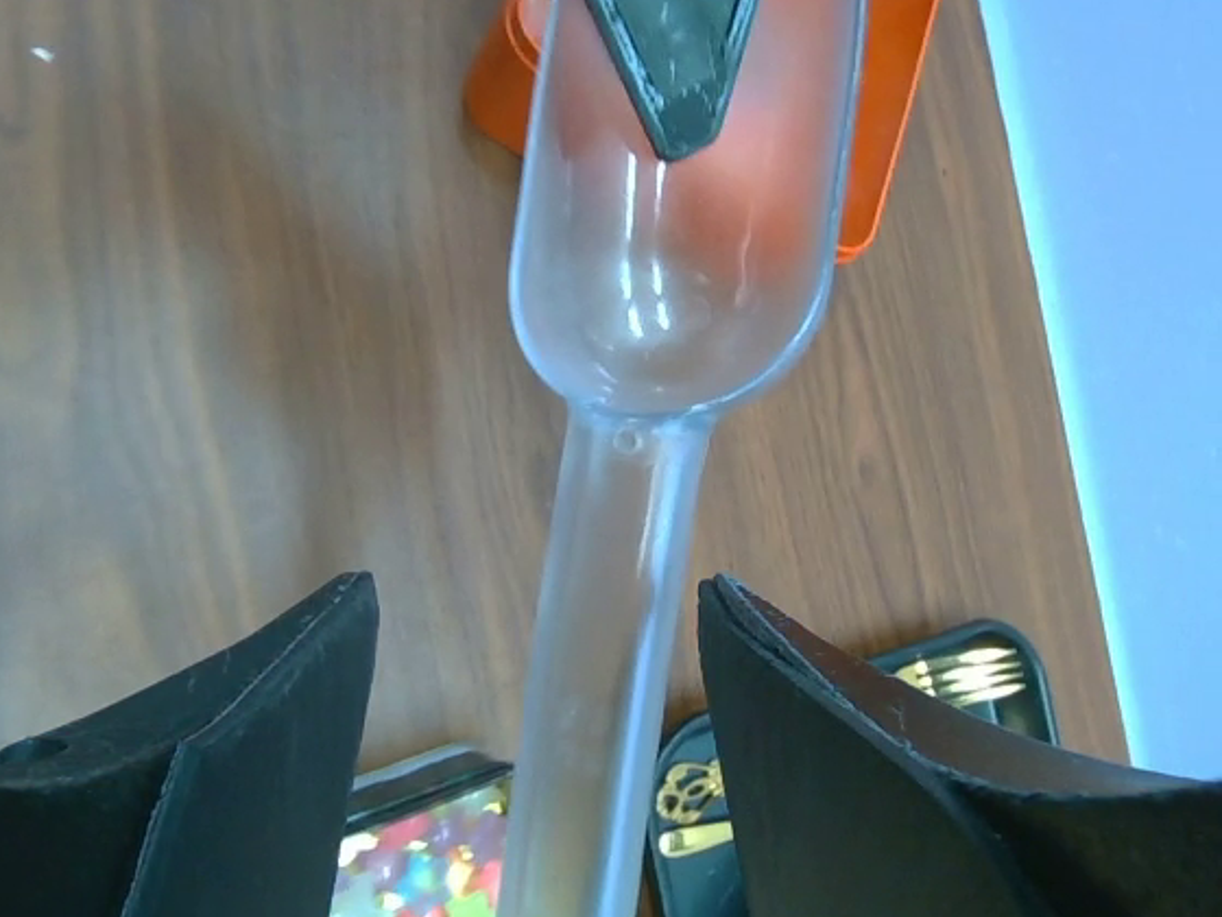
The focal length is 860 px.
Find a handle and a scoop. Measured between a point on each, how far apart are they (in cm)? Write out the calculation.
Handle: at (633, 472), depth ≈ 14.6 cm
Scoop: at (671, 265), depth ≈ 15.7 cm
Difference in the image plane ≈ 3.9 cm
Depth difference = 15.7 − 14.6 = 1.1 cm
Total distance = √(difference in the image plane² + depth difference²) = √(3.9² + 1.1²) = 4.1 cm
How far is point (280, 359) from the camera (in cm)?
32.6
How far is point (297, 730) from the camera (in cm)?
10.1
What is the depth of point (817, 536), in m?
0.42
